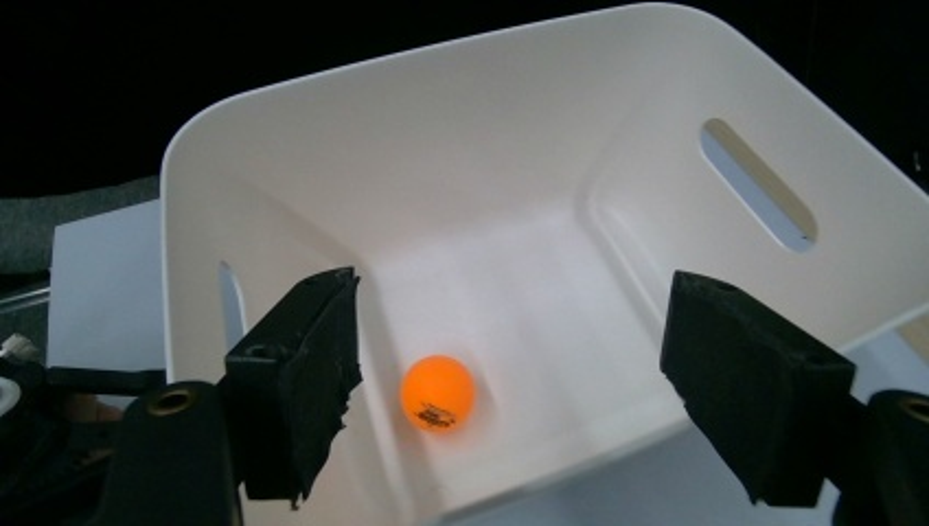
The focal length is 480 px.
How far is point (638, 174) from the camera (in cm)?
30.5
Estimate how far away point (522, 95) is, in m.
0.26
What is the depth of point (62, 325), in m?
0.31
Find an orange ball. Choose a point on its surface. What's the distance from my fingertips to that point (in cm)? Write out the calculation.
Where the fingertips would meet: pixel (501, 290), depth: about 11.2 cm
Orange ball: pixel (437, 389), depth: about 24.3 cm
Forward = object depth - fingertip depth = 24.3 - 11.2 = 13.1 cm
Right of the fingertips: about -2.2 cm
Down from the fingertips: about 5.8 cm
Straight-line distance = sqrt(forward^2 + right^2 + down^2) = sqrt(13.1^2 + (-2.2)^2 + 5.8^2) = 14.5 cm
